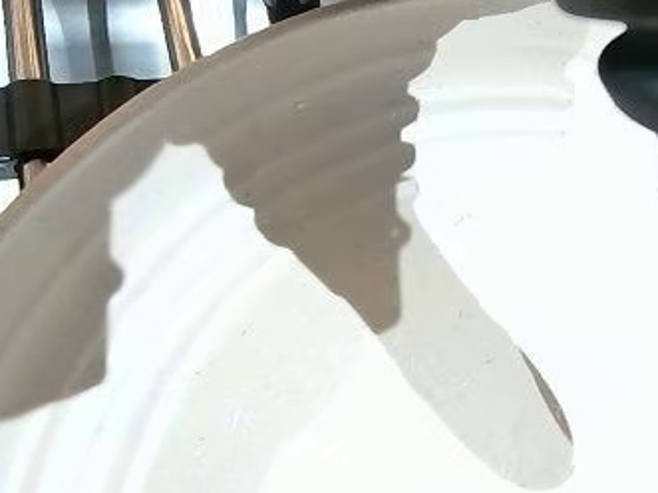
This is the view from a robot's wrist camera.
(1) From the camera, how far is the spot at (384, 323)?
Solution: 12.8 centimeters or so.
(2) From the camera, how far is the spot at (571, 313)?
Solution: 12.2 centimeters or so.
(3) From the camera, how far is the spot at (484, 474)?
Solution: 12.8 centimeters or so.
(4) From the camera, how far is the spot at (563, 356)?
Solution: 12.1 centimeters or so.
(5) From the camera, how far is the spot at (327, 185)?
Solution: 12.8 centimeters or so.
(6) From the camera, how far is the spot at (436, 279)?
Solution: 12.8 centimeters or so.
